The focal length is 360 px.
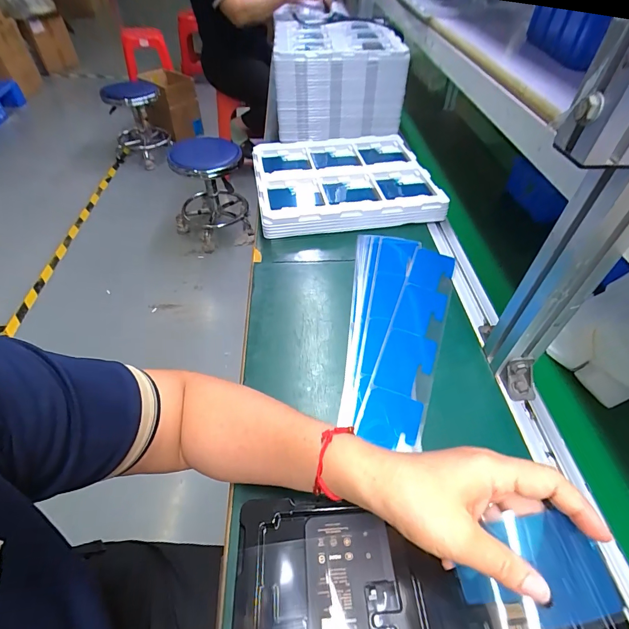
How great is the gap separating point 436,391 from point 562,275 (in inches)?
6.93

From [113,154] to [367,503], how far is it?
109.12 inches

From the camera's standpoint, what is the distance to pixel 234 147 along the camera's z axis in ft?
4.739

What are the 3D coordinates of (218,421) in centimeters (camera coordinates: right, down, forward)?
(-8.5, 9.5, 31.6)

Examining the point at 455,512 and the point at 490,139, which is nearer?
the point at 455,512

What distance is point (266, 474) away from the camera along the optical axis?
0.299 metres

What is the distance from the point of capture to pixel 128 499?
38.84 inches

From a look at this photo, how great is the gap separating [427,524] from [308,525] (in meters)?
0.120

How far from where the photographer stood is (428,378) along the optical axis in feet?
1.367

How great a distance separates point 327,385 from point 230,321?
44.98 inches

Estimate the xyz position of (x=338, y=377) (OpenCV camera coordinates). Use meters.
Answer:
(0.028, 0.075, 0.420)

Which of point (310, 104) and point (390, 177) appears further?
point (310, 104)

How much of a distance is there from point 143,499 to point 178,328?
68.8 centimetres

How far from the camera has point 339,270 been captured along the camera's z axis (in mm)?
537

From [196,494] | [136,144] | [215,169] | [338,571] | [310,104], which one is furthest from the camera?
[136,144]

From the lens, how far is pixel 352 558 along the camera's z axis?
28.1 cm

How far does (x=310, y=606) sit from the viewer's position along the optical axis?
0.857ft

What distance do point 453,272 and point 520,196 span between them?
0.869 ft

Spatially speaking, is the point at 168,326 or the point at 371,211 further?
the point at 168,326

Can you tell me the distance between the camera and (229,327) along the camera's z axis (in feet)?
4.940

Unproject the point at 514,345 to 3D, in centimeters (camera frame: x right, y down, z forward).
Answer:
(21.4, 3.4, 38.1)

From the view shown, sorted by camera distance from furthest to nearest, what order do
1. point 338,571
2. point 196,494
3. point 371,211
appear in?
point 196,494 > point 371,211 > point 338,571

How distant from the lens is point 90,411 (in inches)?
10.29
